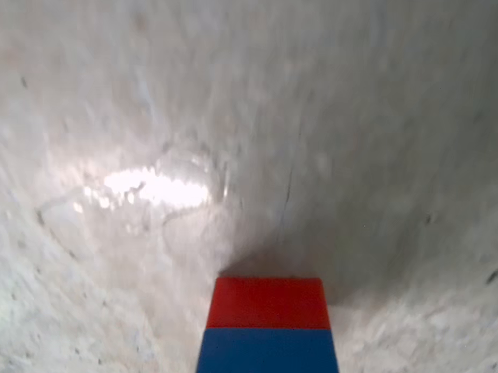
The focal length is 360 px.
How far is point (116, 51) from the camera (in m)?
0.085
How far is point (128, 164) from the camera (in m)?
0.097
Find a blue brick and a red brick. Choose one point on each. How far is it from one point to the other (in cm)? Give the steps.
Blue brick: at (267, 356), depth: about 8.2 cm
Red brick: at (267, 302), depth: about 10.0 cm
Offset across the image: about 0.6 cm
Depth offset = 10.0 - 8.2 = 1.8 cm
Total distance = sqrt(offset across the image^2 + depth offset^2) = sqrt(0.6^2 + 1.8^2) = 1.9 cm
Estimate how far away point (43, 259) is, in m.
0.112
